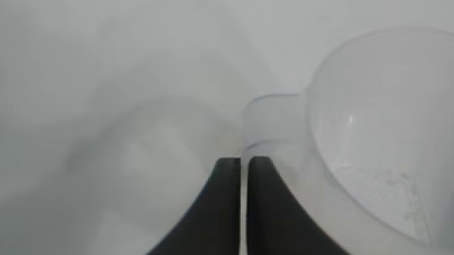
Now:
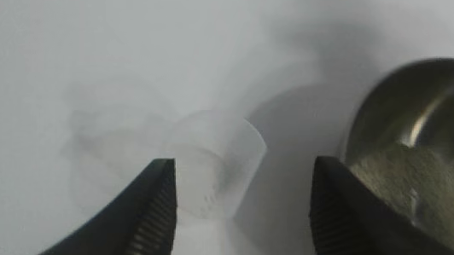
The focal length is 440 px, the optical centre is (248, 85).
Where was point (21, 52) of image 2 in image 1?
[170, 33]
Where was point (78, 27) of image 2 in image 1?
[235, 6]
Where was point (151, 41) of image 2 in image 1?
[323, 26]
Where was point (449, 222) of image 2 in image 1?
out of view
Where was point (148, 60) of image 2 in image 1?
[318, 50]
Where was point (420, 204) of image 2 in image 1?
out of view
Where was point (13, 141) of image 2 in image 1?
[151, 140]
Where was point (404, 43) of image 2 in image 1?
out of view
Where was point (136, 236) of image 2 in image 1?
on the gripper
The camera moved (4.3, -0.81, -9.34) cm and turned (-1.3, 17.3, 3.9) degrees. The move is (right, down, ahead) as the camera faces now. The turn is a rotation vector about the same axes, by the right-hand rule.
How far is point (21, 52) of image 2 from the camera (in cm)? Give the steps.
In image 1: (170, 33)
Lens distortion: small
With the camera's turn undone = (170, 33) rotated by (1.3, -17.3, -3.9) degrees = (16, 27)
Shift in y = 27 - 52 = -25 px
Pixels from centre = 27 - 85 = -58 px
Depth = (focal length * move down - pixels from centre * move ahead) / shift = (440 * (-0.81) - (-58) * (-9.34)) / (-25) = (-356.4 - 541.72) / (-25) = -898.12 / (-25) = 35.9 cm
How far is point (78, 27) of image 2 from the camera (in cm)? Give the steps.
In image 1: (235, 6)
Lens distortion: small
With the camera's turn undone = (235, 6) rotated by (1.3, -17.3, -3.9) degrees = (90, -4)
Shift in y = -4 - 27 = -31 px
Pixels from centre = -4 - 85 = -89 px
Depth = (focal length * move down - pixels from centre * move ahead) / shift = (440 * (-0.81) - (-89) * (-9.34)) / (-31) = (-356.4 - 831.26) / (-31) = -1187.66 / (-31) = 38.3 cm
